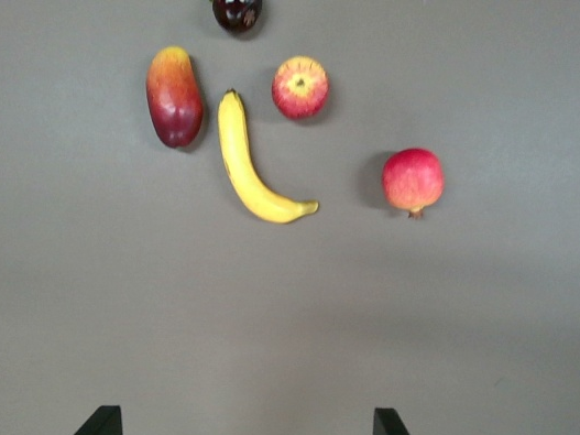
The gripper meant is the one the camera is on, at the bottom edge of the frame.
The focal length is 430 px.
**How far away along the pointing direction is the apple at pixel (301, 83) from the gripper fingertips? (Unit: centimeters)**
36.3 centimeters more.

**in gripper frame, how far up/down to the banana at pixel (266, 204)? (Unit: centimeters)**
Move 11.2 centimeters up.

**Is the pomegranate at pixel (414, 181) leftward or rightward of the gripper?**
Hmm, right.

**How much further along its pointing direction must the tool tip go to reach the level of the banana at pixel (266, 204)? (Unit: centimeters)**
Something like 41.0 centimeters.

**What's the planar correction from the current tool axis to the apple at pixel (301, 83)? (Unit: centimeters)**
Shift 4.1 centimeters right and 25.2 centimeters up.

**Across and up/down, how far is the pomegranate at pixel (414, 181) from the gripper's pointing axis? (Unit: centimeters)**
Go 17.9 centimeters right and 13.7 centimeters up.

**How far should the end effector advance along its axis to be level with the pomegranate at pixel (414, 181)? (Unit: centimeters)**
Around 36.3 centimeters to go.

